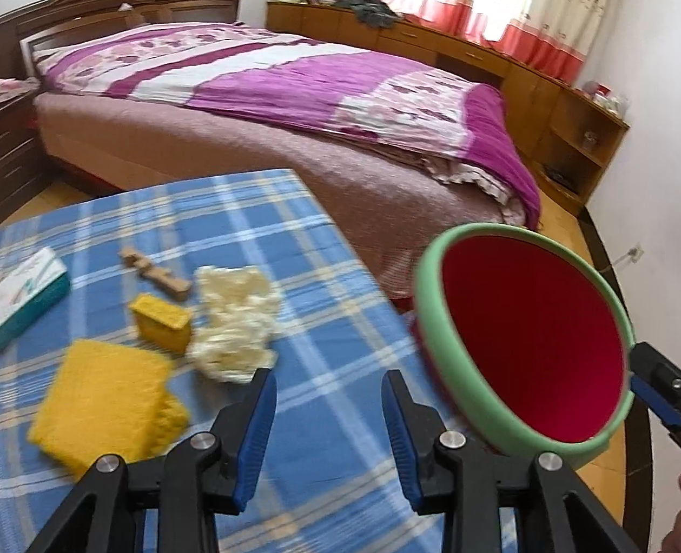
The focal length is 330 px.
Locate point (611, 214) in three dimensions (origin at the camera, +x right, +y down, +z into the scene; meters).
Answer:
(1.608, -0.389, 1.464)

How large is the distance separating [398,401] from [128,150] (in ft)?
3.45

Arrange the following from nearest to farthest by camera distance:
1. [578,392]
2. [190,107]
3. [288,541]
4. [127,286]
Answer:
[288,541], [127,286], [578,392], [190,107]

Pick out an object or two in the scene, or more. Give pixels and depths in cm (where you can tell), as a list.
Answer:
- yellow cloth (104, 411): 12.4 cm
- blue plaid tablecloth (283, 530): 13.2 cm
- yellow sponge (160, 321): 17.6 cm
- teal box (23, 297)

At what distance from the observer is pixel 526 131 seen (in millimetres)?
2202

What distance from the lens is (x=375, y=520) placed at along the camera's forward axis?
5.66 inches

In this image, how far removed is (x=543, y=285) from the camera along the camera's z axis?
0.34 metres

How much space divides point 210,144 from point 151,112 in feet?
0.88

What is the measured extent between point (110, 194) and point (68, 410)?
1202mm

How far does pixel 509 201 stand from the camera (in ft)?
1.96

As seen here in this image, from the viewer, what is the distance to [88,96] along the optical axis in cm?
83.0

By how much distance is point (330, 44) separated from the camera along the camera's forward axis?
177.4 centimetres

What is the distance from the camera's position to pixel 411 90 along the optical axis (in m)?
1.02

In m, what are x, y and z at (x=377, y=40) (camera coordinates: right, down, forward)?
(0.334, -2.066, 2.356)

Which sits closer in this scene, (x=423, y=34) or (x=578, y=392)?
(x=578, y=392)

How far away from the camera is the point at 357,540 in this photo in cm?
13.4

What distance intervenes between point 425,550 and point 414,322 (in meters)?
0.17

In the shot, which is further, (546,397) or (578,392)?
(546,397)
